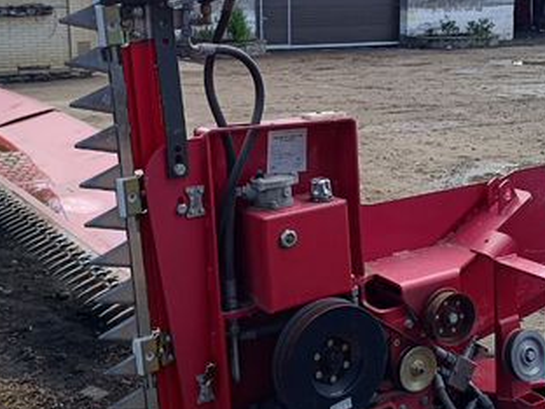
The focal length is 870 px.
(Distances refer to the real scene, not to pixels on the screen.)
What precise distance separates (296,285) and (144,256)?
35 centimetres

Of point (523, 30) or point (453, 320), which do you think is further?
point (523, 30)

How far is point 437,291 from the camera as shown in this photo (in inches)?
83.0

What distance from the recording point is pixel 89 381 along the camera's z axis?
355 cm

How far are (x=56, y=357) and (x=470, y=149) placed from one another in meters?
5.09

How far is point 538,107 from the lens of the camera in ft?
34.1

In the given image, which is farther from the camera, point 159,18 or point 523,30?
point 523,30

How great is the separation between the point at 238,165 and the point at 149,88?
26 centimetres

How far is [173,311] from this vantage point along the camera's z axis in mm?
1937

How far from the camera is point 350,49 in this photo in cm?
1979

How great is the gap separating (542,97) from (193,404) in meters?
10.2

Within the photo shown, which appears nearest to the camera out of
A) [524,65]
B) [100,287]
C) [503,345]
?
[503,345]

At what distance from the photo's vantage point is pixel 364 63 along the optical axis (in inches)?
649

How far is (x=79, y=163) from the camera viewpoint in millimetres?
4676

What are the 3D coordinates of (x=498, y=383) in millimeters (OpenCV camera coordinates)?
(563, 442, 2193)

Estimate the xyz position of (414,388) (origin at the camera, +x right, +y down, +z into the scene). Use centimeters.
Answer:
(33, 42, 204)

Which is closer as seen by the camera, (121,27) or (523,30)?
(121,27)

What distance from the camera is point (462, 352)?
7.06 feet

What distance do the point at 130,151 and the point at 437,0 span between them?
20139 millimetres

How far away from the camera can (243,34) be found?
17722 mm

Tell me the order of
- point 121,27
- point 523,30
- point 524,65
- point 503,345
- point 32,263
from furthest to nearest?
1. point 523,30
2. point 524,65
3. point 32,263
4. point 503,345
5. point 121,27

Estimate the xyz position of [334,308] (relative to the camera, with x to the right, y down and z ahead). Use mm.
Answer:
(135, 222, 1904)

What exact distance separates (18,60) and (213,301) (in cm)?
1451
